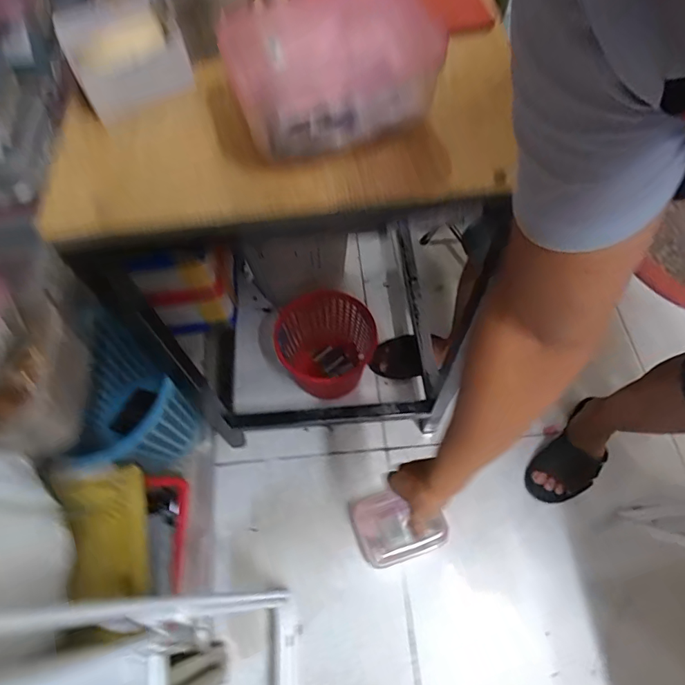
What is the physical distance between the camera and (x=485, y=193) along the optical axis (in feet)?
1.320

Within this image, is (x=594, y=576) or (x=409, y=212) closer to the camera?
(x=409, y=212)

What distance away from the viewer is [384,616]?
88.0cm

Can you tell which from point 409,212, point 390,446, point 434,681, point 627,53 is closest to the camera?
point 627,53

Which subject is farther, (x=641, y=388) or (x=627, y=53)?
(x=641, y=388)

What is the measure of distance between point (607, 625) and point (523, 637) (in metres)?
0.148

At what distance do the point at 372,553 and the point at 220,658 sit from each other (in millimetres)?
320

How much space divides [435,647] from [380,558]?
0.606 feet

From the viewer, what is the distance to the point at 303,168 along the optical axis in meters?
0.401

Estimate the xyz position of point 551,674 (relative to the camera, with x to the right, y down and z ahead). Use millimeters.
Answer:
(367, 584, 837)

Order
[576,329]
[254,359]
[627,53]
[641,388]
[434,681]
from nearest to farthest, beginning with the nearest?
[627,53], [576,329], [641,388], [434,681], [254,359]

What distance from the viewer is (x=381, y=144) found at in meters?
0.419

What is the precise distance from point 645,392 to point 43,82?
973 mm

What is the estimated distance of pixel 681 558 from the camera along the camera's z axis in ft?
2.860

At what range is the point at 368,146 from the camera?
413mm

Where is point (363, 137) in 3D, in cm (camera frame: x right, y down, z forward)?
(1.8, -18.0, 41.0)

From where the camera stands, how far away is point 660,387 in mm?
729

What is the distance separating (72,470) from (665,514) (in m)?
1.041

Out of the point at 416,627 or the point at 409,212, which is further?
the point at 416,627

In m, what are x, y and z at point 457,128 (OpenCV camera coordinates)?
(0.102, -0.190, 0.419)

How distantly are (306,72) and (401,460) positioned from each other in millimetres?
785

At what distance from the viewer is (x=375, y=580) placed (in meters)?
0.909

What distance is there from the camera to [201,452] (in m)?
0.891
